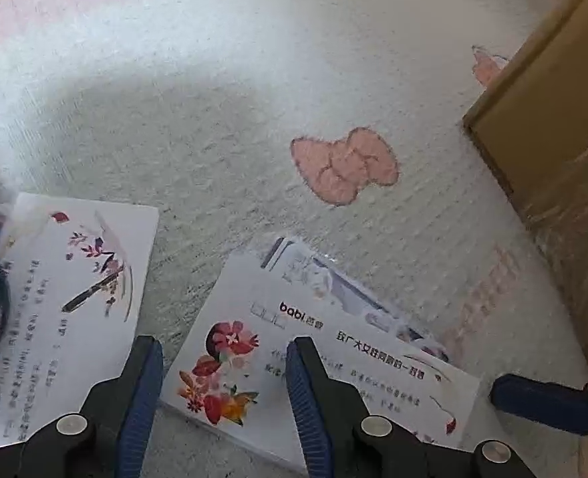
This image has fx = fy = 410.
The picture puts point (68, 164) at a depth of 0.134 m.
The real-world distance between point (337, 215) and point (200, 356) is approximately 0.079 m.
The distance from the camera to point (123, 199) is 0.137 m.
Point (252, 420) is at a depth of 0.124 m.
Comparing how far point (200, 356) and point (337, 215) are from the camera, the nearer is point (200, 356).
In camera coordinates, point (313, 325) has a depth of 0.146 m.
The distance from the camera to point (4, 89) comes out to 0.135 m.
